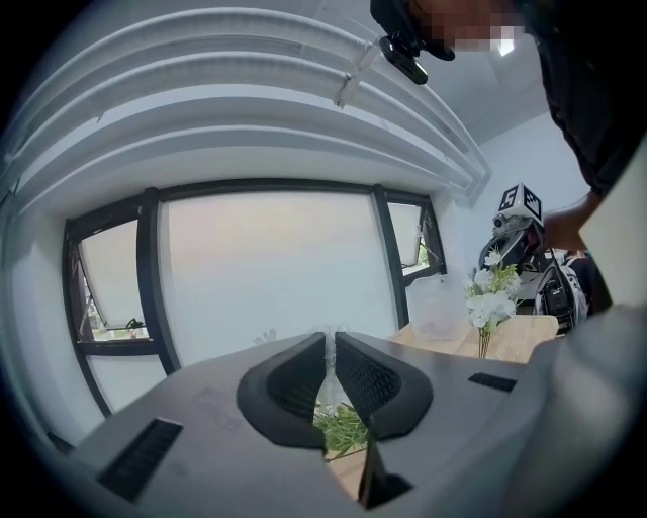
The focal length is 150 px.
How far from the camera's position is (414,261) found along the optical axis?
1.691 m

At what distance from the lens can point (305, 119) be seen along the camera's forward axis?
0.646 metres

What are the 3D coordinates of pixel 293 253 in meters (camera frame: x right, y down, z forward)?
(-0.190, -0.034, 0.909)

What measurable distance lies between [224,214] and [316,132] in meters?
0.695

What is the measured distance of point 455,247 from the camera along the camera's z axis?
53.09 inches

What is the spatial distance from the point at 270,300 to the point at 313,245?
0.431m

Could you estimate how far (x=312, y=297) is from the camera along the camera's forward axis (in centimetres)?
93.3

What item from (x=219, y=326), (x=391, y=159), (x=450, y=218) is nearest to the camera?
(x=219, y=326)

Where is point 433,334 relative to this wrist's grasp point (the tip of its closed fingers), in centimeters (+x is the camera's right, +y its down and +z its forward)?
(47.5, 28.5, 44.9)

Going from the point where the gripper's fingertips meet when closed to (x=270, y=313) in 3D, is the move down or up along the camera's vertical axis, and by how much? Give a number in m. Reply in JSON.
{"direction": "down", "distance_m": 0.257}

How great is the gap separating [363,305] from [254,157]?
1141 millimetres

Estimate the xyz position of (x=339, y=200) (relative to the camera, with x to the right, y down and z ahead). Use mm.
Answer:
(104, -432, 1086)

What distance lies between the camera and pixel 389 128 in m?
0.806

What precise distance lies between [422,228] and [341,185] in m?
1.236

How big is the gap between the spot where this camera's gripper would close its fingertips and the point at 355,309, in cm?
101.9

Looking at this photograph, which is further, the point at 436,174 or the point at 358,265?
the point at 436,174

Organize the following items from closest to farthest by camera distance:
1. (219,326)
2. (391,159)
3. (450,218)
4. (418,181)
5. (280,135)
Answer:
(280,135) → (219,326) → (391,159) → (418,181) → (450,218)

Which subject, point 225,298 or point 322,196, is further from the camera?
point 322,196

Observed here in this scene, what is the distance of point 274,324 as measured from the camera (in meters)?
0.822

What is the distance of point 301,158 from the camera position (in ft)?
2.291

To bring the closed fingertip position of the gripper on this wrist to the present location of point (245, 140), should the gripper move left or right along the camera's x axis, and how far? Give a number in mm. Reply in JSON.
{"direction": "left", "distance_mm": 358}

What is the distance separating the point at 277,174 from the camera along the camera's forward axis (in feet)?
2.585

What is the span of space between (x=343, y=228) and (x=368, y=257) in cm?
30.3

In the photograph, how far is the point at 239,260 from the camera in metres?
0.775

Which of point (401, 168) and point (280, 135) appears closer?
point (280, 135)

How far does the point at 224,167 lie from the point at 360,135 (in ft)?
2.725

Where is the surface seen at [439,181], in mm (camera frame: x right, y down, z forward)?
(1131, -769, 1210)
